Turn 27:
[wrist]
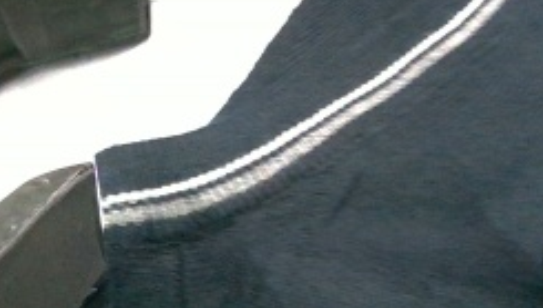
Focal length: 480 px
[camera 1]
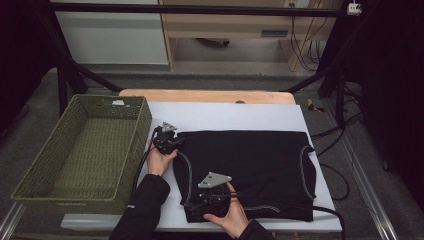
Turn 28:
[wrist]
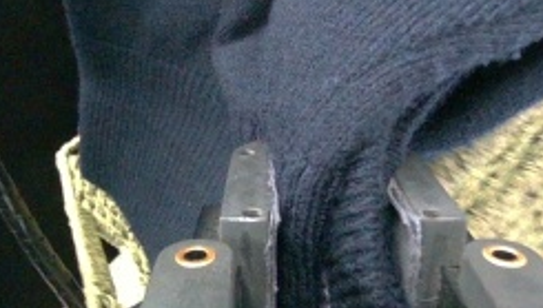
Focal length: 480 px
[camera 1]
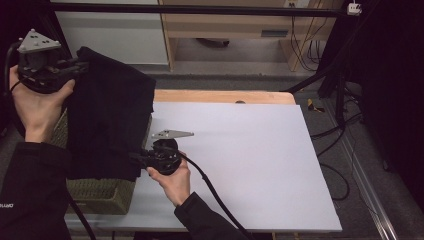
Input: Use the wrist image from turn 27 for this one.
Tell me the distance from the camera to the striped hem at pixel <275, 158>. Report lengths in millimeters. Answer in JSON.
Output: {"answer_mm": 119}
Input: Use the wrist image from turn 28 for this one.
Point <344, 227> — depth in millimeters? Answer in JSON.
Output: {"answer_mm": 86}
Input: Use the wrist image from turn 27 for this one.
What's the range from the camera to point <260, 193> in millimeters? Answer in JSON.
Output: {"answer_mm": 116}
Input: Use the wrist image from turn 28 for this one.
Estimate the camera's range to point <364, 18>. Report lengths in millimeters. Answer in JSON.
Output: {"answer_mm": 91}
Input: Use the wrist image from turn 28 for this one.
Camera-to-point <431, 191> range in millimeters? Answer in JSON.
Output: {"answer_mm": 83}
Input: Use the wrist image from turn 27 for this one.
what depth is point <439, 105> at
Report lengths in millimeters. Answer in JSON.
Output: {"answer_mm": 130}
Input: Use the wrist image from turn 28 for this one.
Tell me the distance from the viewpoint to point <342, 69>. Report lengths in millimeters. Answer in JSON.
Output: {"answer_mm": 92}
